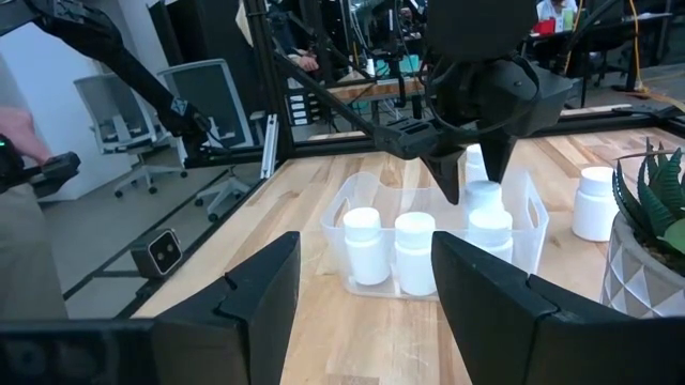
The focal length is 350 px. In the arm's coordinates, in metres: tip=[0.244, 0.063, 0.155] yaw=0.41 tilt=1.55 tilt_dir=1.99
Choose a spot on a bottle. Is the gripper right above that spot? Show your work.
Bottle: pixel (414, 224)
Going straight down, the gripper lands: below the picture
Error right in the picture ≈ 0.035 m
Error up in the picture ≈ 0.180 m
Picture right, in the arm's axes = (cos(yaw), sin(yaw)) = (cos(0.41), sin(0.41)) = (0.917, 0.399)
Picture up, in the arm's axes = (-sin(yaw), cos(yaw)) = (-0.399, 0.917)
Move = error right * picture right + error up * picture up = 0.035 * (0.917, 0.399) + 0.180 * (-0.399, 0.917) = (-0.040, 0.179) m
New position = tip + move = (0.244, 0.063) + (-0.040, 0.179) = (0.204, 0.242) m
Length of the move = sqrt((-0.040)^2 + 0.179^2) = 0.183 m
Lined up (within 0.02 m)? 0.183 >= 0.02, so no
